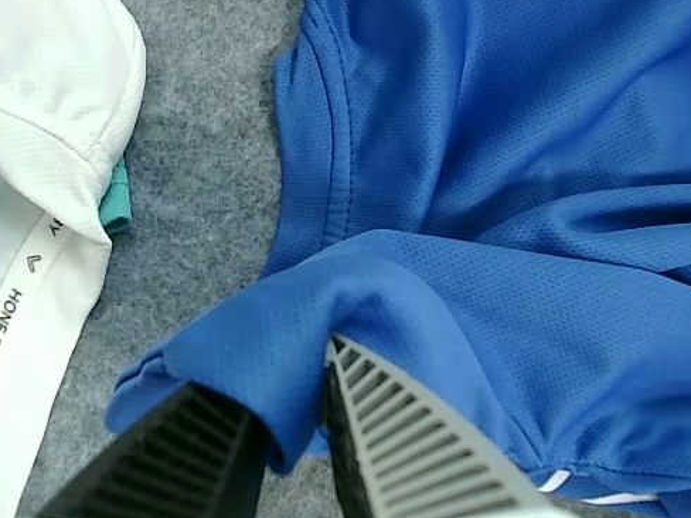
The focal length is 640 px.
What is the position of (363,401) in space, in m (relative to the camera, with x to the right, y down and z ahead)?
(0.003, 0.023, 0.106)

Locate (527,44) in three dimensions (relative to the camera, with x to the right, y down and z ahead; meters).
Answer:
(0.055, -0.065, 0.196)

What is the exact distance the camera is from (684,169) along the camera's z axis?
193 mm

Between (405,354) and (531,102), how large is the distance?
0.309 ft

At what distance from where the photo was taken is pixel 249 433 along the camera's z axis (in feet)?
0.35

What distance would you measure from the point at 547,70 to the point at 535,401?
9.6cm

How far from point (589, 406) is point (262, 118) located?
0.12 metres

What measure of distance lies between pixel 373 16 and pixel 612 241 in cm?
9.5

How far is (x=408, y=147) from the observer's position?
0.19 meters

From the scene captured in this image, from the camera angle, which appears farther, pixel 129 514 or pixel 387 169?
pixel 387 169

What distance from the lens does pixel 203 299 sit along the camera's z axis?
7.70 inches

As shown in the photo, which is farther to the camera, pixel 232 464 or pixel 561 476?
pixel 561 476

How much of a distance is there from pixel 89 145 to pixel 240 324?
8.9 cm

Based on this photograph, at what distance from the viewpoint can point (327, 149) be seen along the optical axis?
19.5cm

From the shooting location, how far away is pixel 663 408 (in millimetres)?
185

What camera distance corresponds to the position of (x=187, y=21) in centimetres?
19.4

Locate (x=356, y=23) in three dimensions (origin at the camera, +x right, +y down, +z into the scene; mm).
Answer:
(3, -72, 195)

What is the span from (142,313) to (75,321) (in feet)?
0.06

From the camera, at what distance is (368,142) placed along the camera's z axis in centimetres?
19.5

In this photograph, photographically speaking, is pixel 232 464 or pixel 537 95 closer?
pixel 232 464

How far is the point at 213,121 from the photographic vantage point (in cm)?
19.5
